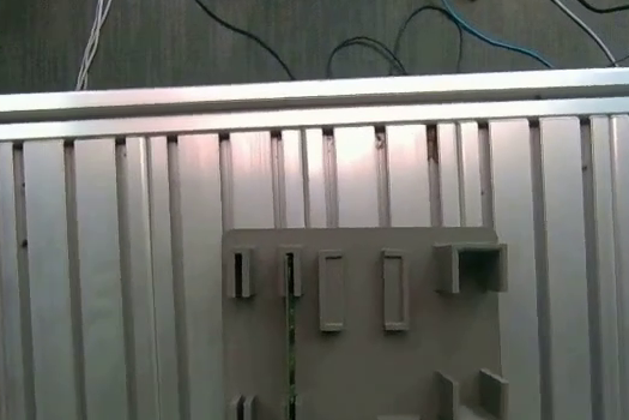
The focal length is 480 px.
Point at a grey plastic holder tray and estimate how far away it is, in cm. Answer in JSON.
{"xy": [395, 348], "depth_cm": 35.4}
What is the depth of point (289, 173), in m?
0.361
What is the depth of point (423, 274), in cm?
35.4
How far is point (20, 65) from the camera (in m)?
1.197
